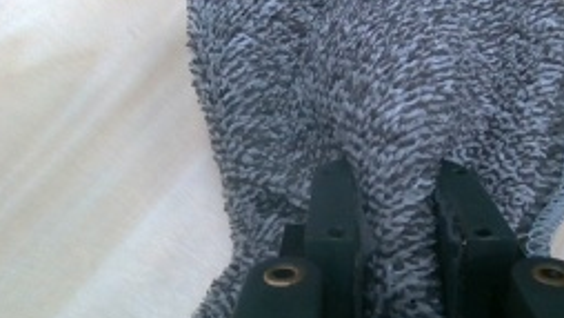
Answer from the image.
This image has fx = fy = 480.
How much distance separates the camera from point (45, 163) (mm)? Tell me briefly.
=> Maybe 143mm.
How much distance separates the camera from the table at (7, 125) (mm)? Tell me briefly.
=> Maybe 148mm.
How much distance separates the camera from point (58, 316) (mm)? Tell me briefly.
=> Maybe 126mm.
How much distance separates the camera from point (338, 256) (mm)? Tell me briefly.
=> Maybe 68mm.
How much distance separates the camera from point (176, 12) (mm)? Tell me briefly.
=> Maybe 165mm.
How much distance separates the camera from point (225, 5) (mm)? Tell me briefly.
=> Maybe 135mm.
